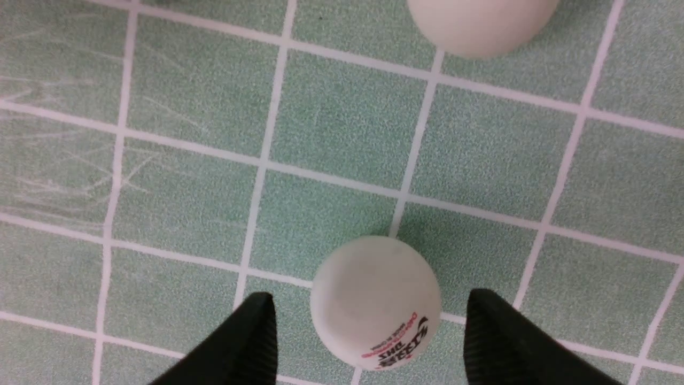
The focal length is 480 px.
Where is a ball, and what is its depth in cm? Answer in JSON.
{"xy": [376, 298], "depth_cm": 13.4}
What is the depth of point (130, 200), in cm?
16.8
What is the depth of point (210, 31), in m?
0.153
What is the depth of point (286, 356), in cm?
18.0
